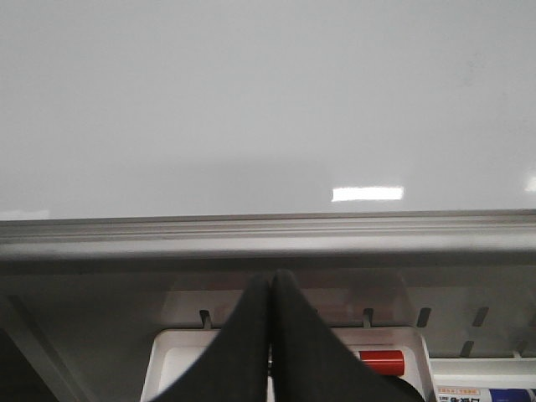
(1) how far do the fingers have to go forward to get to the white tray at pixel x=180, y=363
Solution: 14.3 cm
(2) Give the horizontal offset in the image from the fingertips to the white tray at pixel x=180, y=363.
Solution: left: 6.6 cm
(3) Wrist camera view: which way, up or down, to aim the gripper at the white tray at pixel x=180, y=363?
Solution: down
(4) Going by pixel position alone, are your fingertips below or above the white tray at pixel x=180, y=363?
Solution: above
